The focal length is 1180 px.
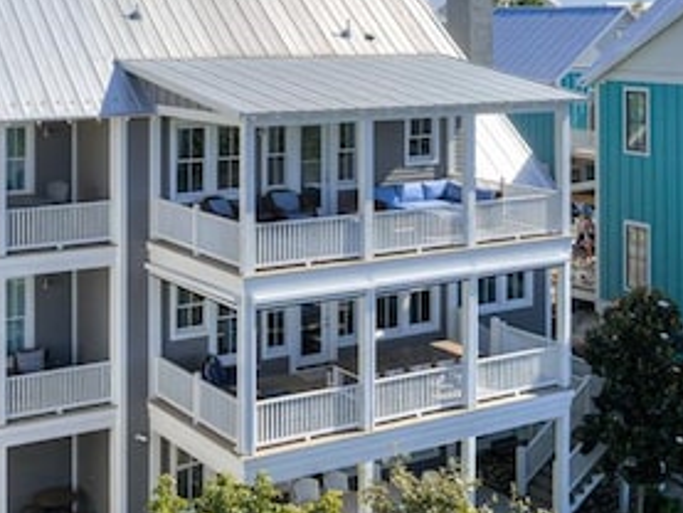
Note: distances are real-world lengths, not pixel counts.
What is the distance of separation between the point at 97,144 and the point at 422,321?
7.69 metres

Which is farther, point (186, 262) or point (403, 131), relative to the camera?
point (403, 131)

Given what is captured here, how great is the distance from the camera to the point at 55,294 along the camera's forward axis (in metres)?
20.9

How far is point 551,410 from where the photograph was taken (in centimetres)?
2252

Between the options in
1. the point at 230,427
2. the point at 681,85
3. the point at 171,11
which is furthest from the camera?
the point at 681,85

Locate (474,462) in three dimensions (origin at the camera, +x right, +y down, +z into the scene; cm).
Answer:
(254, 399, 2317)

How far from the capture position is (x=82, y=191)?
21.0 metres

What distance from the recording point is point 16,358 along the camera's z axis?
2026cm

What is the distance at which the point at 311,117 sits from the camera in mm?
18765

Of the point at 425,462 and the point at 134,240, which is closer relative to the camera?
the point at 134,240

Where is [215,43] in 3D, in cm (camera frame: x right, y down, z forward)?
(-240, -405, 2242)

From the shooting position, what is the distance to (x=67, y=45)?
20.4 m

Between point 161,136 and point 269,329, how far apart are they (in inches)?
163

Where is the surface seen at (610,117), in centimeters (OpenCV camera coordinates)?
(653, -341, 3017)

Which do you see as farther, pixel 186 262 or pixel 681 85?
pixel 681 85

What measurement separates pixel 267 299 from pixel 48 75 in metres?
5.37

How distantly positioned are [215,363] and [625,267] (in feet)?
43.0

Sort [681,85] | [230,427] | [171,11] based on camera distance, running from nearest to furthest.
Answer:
[230,427] → [171,11] → [681,85]

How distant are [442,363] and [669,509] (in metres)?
5.86

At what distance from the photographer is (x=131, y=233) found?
2050cm

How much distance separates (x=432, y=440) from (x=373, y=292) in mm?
2839

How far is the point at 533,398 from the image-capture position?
22.3 metres

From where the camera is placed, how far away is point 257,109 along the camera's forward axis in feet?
59.6
